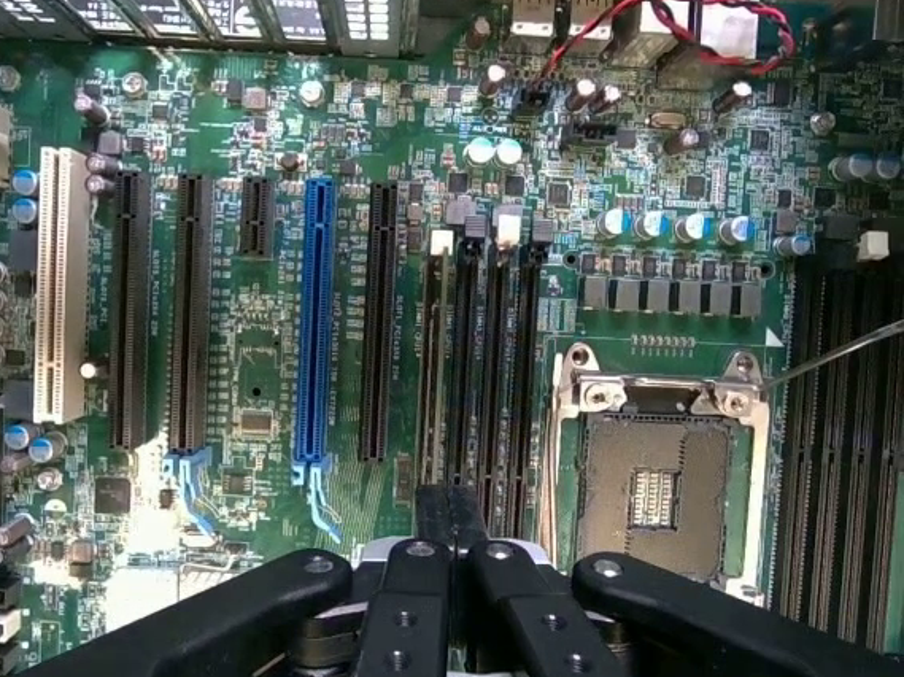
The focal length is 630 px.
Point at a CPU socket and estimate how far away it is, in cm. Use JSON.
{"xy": [658, 487], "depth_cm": 20.9}
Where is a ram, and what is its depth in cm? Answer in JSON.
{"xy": [436, 391], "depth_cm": 20.5}
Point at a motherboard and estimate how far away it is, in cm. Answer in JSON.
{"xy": [366, 127], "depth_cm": 20.4}
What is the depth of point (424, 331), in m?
0.205
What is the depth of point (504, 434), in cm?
20.7
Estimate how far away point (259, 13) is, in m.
0.180
